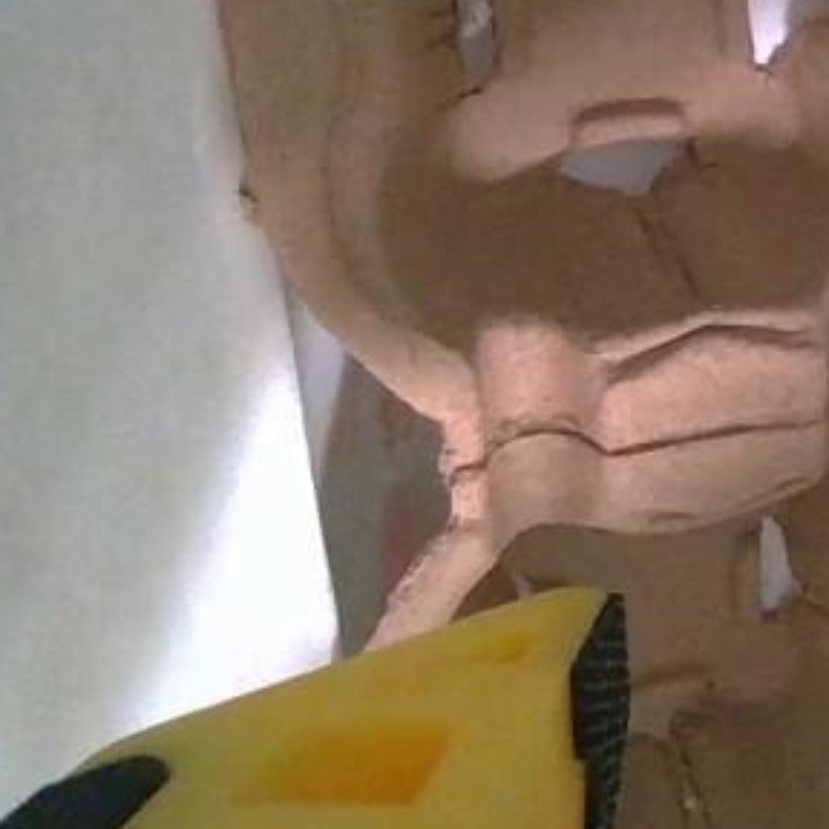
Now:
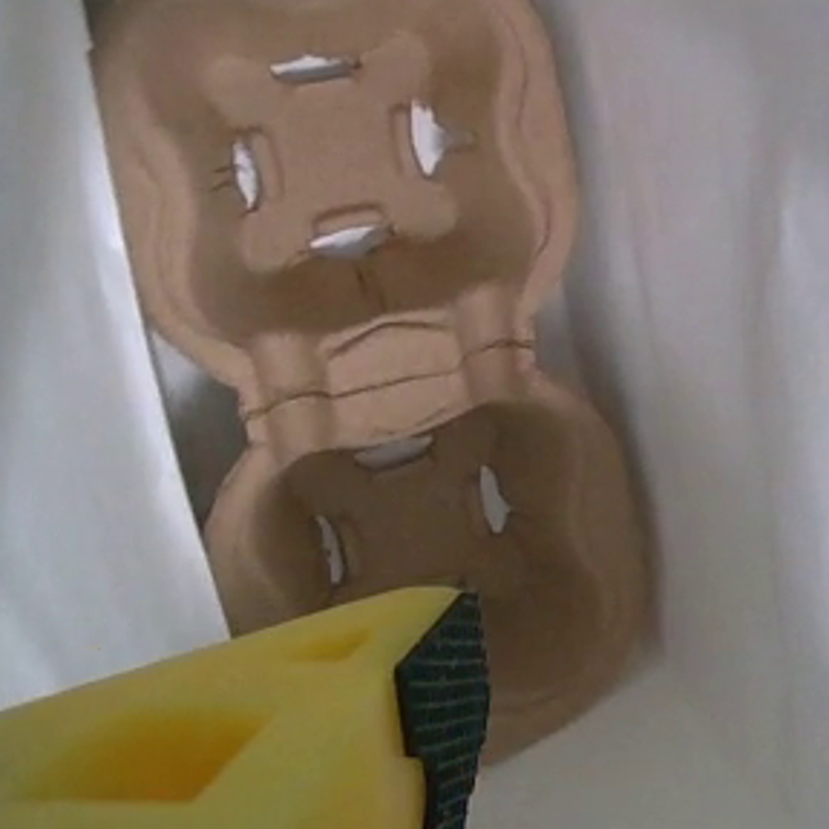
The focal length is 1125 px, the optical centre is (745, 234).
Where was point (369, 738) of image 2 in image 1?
on the gripper
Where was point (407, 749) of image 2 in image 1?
on the gripper
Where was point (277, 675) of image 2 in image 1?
on the gripper
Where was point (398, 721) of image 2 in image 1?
on the gripper
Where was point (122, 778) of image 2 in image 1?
on the gripper
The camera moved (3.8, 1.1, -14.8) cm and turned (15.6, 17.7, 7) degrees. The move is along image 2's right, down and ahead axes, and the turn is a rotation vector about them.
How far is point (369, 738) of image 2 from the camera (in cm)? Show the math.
Match in image 1: it moves with the camera, so can't triangulate
Depth by eye ≈ 7.0 cm
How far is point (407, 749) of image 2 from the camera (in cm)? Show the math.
Match in image 1: it moves with the camera, so can't triangulate
Depth by eye ≈ 7.7 cm
